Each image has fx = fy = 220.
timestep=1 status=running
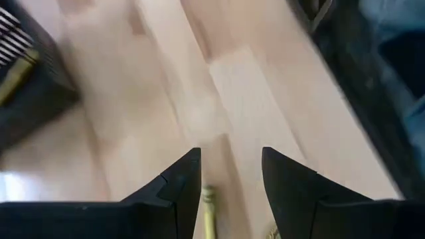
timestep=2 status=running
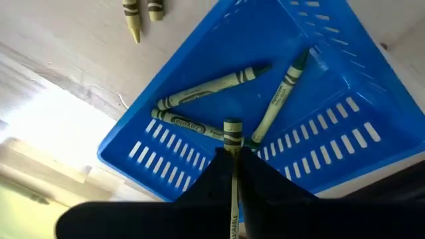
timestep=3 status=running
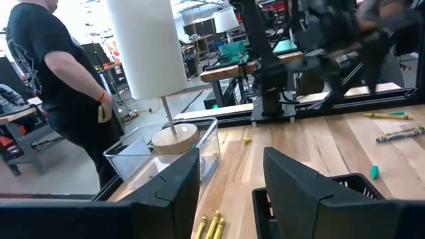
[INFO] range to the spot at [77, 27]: 182 in
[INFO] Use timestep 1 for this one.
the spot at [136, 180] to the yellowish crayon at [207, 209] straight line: 3 in
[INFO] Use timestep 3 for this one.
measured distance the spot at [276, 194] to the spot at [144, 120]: 156 in
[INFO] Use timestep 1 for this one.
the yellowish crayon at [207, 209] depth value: 7 in
